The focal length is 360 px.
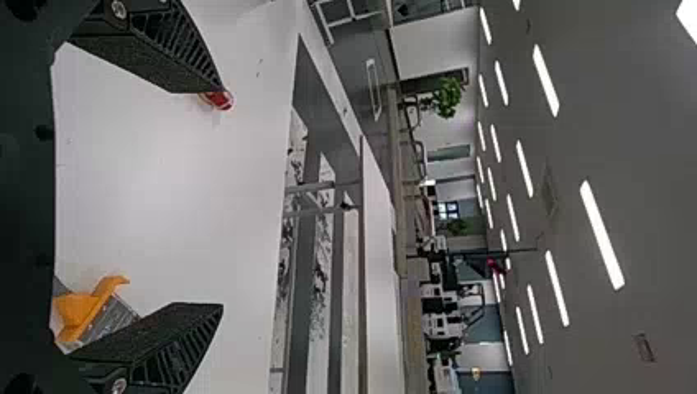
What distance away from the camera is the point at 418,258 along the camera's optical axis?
23.123 ft

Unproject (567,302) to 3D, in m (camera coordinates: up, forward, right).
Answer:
(-1.721, 5.658, 3.413)

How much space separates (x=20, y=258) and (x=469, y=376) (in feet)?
44.36

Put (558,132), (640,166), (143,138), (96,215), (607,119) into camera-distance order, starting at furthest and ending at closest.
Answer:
(558,132)
(607,119)
(640,166)
(143,138)
(96,215)

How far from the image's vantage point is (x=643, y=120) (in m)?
3.02

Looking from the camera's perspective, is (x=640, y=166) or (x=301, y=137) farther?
(x=640, y=166)

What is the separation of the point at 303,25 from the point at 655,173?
10.808ft

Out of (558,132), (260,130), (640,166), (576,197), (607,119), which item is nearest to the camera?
(260,130)

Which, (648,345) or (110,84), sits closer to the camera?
(110,84)

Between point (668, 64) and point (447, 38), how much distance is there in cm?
709.8

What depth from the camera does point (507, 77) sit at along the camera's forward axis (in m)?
7.83

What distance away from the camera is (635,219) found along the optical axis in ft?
10.92

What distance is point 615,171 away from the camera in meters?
3.61

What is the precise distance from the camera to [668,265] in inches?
114.40

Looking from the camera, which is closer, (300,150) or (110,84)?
(110,84)

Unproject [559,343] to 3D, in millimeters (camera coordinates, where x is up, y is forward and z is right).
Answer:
(-2648, 6295, 3655)

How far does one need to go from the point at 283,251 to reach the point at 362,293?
111.9 cm

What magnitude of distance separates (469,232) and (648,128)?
368.64 inches

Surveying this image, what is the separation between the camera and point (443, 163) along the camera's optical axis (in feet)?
39.80

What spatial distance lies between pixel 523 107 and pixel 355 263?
5018 mm

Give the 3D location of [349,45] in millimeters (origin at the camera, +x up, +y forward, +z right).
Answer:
(2179, 5154, -69)

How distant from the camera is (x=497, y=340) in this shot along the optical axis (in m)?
11.84

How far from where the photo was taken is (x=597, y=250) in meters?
4.29
